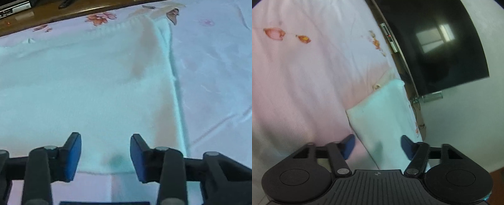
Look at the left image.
Can you tell me whether the surface at 124,143 or the bedsheet at 251,65 is closer to the camera? Use a full sentence. -> In the comparison between the surface at 124,143 and the bedsheet at 251,65, the closer to the camera is the surface at 124,143.
Can you tell me whether the surface at 125,12 or the surface at 214,73 is closer to the camera? Use a full sentence. -> In the comparison between the surface at 125,12 and the surface at 214,73, the closer to the camera is the surface at 214,73.
Can you tell me whether the surface at 237,54 or the surface at 174,152 is closer to the camera? Use a full sentence. -> In the comparison between the surface at 237,54 and the surface at 174,152, the closer to the camera is the surface at 174,152.
Can you tell me whether the surface at 161,68 or the surface at 233,134 is closer to the camera? Use a full sentence. -> In the comparison between the surface at 161,68 and the surface at 233,134, the closer to the camera is the surface at 233,134.
